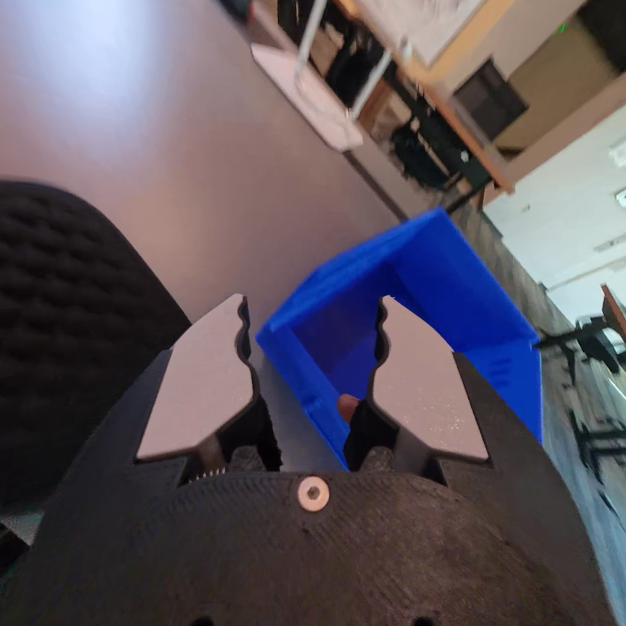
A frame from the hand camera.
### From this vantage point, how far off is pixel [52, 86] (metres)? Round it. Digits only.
0.22

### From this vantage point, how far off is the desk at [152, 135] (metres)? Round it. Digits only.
0.26

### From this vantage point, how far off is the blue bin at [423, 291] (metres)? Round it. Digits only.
0.39

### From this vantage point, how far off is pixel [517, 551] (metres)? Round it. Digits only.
0.05

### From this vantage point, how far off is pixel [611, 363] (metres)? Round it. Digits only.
2.38

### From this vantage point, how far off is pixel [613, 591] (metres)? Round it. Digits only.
1.60

